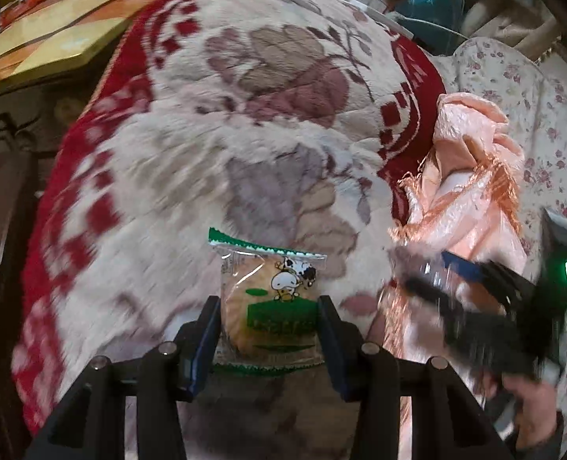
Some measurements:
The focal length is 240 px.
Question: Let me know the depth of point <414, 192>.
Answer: 29.9 centimeters

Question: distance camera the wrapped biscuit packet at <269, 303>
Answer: 10.6 centimeters

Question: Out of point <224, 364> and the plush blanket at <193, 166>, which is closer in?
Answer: Point <224, 364>

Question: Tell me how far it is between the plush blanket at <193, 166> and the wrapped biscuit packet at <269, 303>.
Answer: 12.6 centimeters

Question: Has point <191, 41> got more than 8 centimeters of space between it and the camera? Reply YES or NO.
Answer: YES

